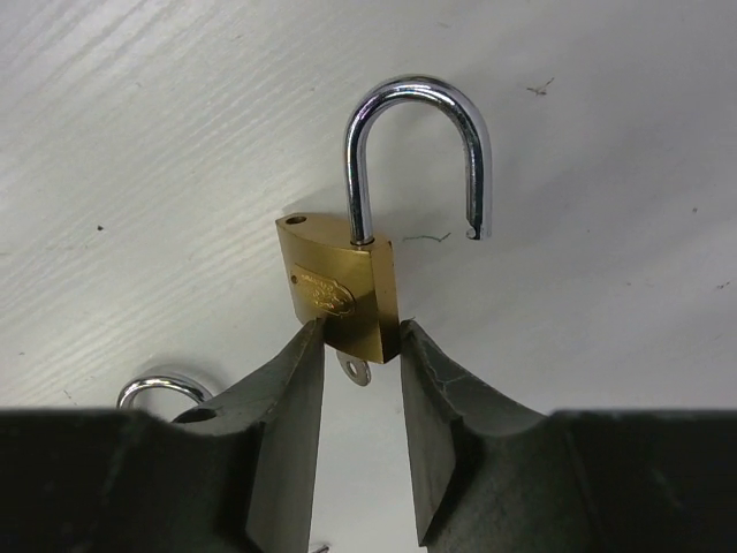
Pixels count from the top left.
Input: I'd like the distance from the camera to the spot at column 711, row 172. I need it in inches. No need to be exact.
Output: approximately 6 in
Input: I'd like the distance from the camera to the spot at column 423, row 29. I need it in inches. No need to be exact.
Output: approximately 5 in
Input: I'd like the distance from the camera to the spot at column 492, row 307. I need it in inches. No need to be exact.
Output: approximately 7 in
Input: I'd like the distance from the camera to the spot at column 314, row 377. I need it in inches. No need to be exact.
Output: approximately 4 in
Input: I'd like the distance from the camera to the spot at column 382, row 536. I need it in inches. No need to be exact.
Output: approximately 10 in
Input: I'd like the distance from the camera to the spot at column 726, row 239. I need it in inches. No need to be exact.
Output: approximately 6 in
